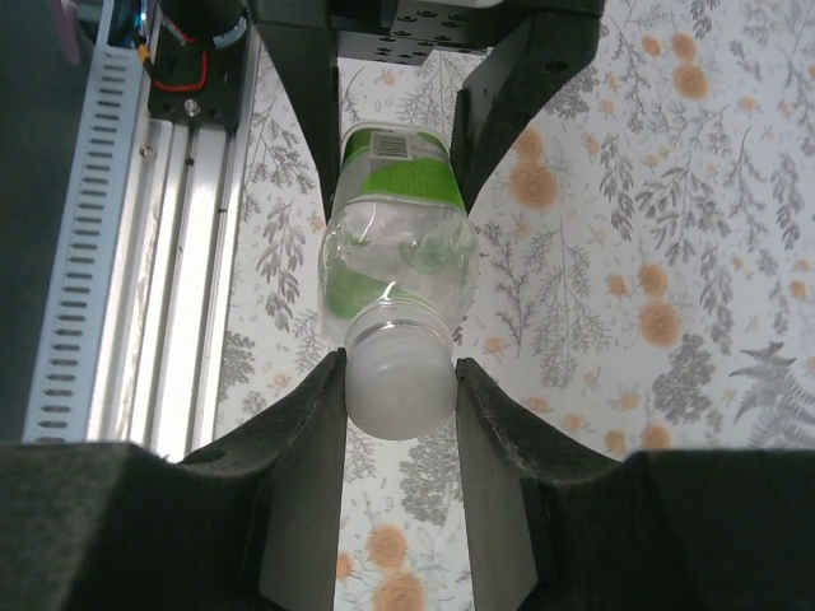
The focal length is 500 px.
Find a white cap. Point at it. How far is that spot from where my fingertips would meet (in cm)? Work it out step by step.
Where the fingertips would meet: at (404, 368), depth ≈ 14.9 cm
White cap: at (400, 374), depth ≈ 13.5 cm
Ahead = object depth − fingertip depth = 13.5 − 14.9 = -1.4 cm
Right of the fingertips ≈ -0.1 cm
Down from the fingertips ≈ 0.0 cm
Total distance = √(ahead² + right² + down²) = √((-1.4)² + (-0.1)² + 0.0²) = 1.4 cm
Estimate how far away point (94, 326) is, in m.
0.374
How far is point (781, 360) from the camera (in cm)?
47.7
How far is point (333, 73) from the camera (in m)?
0.167
